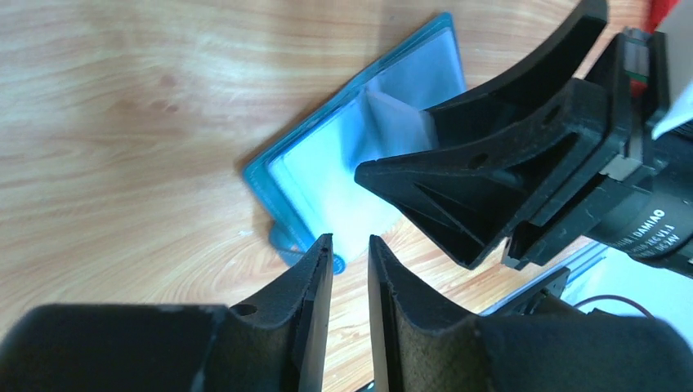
required lateral move for the card holder at pixel 368,126: right
tool tip to the card holder at pixel 368,126 along axis (mm): 86
